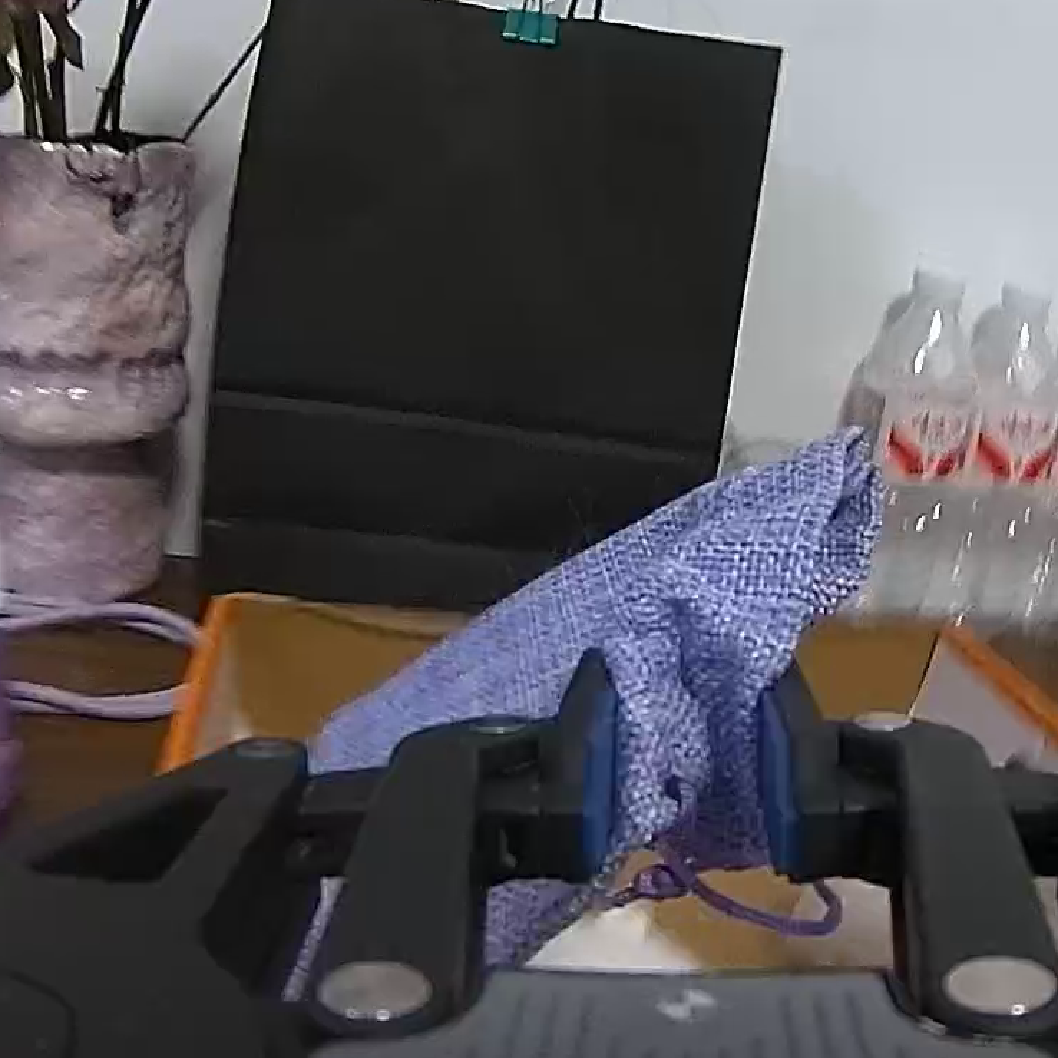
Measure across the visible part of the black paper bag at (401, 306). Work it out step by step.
Physical size ≈ 25.3 cm
Endpoints: (221, 280), (734, 354)
Apparent size = √((734 − 221)² + (354 − 280)²) = 518 px
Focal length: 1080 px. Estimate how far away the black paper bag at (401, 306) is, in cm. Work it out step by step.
Depth = focal length × physical size / apparent size = 1080 × 25.3 / 518 = 52.7 cm
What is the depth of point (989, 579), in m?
0.69
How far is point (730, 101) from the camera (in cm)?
49.8
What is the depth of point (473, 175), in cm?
49.8
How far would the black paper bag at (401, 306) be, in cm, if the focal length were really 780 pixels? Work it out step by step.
Depth = focal length × physical size / apparent size = 780 × 25.3 / 518 = 38.1 cm
